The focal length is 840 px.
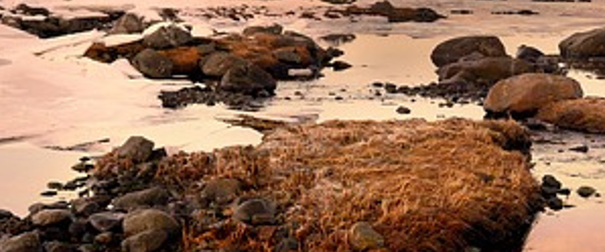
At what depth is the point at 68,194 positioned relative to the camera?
11.6 m

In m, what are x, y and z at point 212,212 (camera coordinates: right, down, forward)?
(-1.05, 1.01, 10.06)

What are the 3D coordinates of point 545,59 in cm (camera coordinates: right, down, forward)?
(933, -253, 3188)

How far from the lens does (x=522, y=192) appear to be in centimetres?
1120

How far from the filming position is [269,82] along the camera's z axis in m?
23.0

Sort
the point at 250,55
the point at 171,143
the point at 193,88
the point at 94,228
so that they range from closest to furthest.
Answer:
the point at 94,228 → the point at 171,143 → the point at 193,88 → the point at 250,55

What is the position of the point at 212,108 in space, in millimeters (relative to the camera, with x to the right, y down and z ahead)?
(-2035, -398, 19300)

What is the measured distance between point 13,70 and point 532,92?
39.8 ft

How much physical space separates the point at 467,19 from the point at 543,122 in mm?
47579

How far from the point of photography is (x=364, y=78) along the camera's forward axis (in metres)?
25.9

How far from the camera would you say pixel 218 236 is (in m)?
9.26

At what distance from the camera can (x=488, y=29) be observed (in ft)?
169

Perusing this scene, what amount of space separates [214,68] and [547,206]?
1478 cm

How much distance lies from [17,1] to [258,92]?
75.3 feet

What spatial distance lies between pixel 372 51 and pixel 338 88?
12.4 m

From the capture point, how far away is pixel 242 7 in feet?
182

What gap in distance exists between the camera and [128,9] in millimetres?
44472

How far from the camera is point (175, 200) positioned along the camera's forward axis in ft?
35.6

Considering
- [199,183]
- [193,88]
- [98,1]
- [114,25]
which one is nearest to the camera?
[199,183]

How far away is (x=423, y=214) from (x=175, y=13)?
37613mm

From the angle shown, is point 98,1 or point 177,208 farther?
point 98,1

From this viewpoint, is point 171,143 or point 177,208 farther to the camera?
point 171,143

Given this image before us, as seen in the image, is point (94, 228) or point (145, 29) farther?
point (145, 29)
